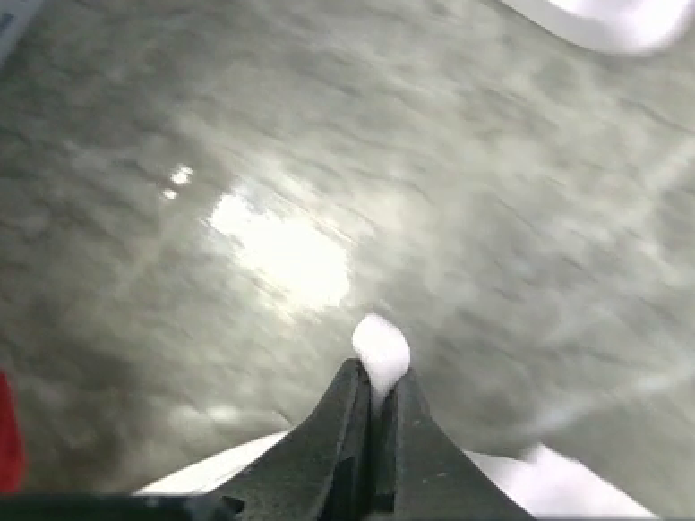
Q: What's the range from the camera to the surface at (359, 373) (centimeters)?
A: 13.8
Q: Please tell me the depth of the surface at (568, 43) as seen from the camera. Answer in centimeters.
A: 19.1
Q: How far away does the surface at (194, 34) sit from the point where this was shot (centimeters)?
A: 19.8
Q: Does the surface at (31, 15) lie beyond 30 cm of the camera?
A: No.
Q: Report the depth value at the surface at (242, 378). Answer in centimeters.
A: 19.3
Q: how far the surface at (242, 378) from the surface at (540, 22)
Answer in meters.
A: 0.125
